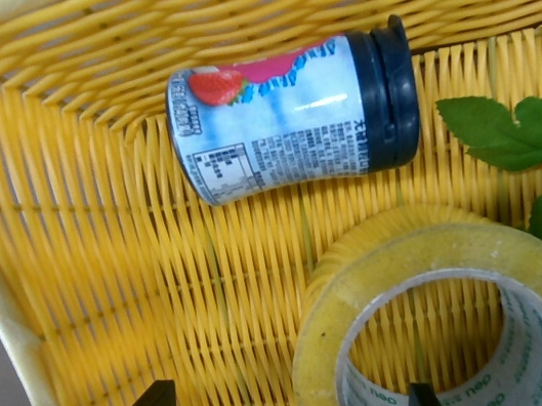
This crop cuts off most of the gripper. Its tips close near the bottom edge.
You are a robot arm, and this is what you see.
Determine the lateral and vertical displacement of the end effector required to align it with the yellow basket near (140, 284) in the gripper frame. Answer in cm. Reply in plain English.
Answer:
The sideways and vertical offset from the gripper's axis to the yellow basket near (140, 284) is 7.2 centimeters to the left and 4.1 centimeters up.
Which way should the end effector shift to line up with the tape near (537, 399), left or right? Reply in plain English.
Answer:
For alignment with the tape near (537, 399), the direction of travel is right.
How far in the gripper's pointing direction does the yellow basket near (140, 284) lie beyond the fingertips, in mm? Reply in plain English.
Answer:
The forward distance from the fingertips along the approach axis to the yellow basket near (140, 284) is 23 millimeters.
